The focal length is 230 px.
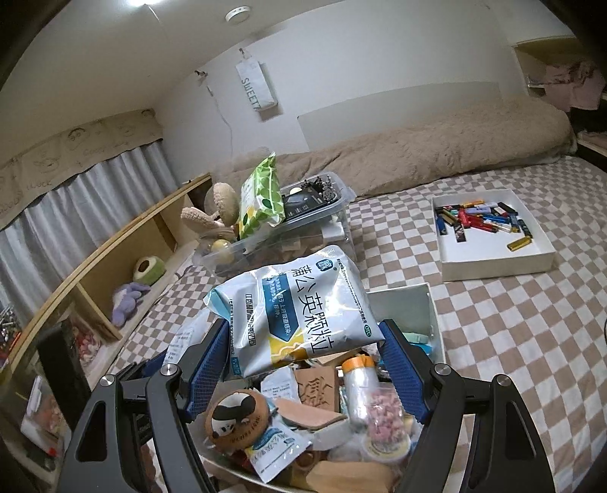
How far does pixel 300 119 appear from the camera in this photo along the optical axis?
1034 millimetres

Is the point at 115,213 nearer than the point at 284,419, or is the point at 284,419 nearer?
the point at 284,419

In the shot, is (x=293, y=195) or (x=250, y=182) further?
(x=293, y=195)

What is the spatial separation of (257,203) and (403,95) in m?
0.995

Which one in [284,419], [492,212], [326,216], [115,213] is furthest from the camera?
[115,213]

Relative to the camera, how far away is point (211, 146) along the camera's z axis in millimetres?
1183

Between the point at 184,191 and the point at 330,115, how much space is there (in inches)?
31.70

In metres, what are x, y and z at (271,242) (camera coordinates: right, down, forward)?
(-0.071, -0.037, 0.475)

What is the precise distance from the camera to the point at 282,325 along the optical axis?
0.334 feet

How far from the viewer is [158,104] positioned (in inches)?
40.54

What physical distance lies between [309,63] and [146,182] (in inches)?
42.79

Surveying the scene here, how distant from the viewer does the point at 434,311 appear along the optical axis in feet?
0.796

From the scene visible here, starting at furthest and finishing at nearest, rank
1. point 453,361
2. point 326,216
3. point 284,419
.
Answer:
point 326,216, point 453,361, point 284,419

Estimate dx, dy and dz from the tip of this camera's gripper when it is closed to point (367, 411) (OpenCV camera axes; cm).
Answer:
(6.4, 12.3, 7.6)

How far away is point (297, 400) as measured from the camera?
253 millimetres

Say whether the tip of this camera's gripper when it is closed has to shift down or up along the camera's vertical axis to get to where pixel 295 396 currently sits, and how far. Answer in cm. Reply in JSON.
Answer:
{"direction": "down", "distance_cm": 13.3}

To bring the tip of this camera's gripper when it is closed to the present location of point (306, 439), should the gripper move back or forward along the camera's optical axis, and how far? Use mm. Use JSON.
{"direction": "forward", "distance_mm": 63}

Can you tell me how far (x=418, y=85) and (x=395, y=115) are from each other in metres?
0.219

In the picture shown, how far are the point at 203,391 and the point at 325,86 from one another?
4.061 feet

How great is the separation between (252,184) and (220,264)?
19.4 centimetres

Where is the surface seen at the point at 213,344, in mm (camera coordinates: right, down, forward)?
(-38, 35, 87)

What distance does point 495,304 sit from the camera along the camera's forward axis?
12.04 inches

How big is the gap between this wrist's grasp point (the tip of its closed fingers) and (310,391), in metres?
0.184

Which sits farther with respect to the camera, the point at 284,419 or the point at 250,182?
the point at 250,182

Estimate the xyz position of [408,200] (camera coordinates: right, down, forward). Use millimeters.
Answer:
(351, -205, 729)

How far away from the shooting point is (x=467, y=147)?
2.101 ft

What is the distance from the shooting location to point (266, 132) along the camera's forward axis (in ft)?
3.614
